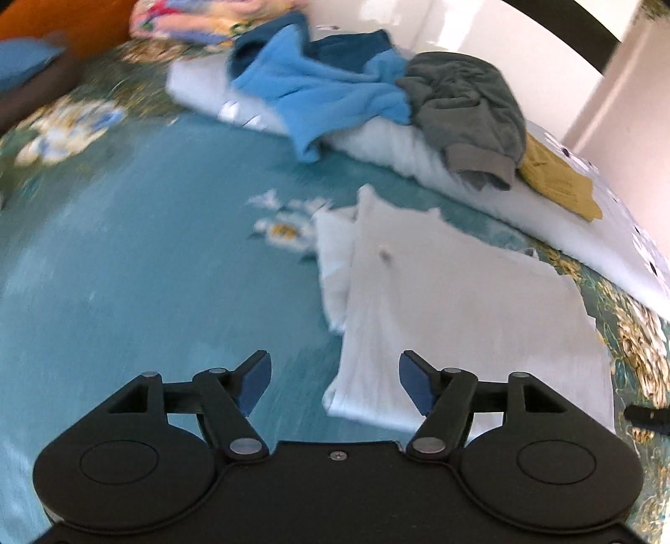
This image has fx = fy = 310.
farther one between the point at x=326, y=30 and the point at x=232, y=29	The point at x=326, y=30
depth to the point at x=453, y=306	277 millimetres
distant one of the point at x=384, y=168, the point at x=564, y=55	The point at x=564, y=55
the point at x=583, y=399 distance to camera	249 millimetres
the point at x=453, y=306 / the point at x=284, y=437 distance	187 millimetres
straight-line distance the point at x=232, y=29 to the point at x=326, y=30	492 millimetres
